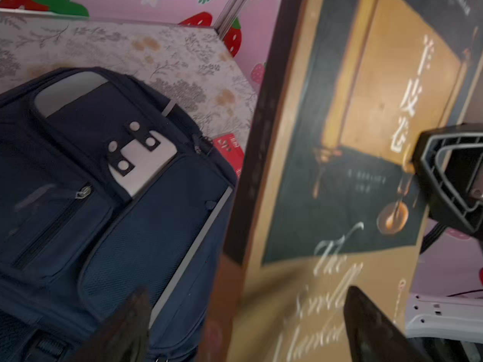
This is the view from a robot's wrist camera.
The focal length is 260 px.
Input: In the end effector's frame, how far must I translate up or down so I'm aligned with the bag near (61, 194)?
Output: 0.093 meters down
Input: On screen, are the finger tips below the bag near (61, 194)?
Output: yes
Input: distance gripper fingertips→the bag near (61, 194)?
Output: about 0.311 meters
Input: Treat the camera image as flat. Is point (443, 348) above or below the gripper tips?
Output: below
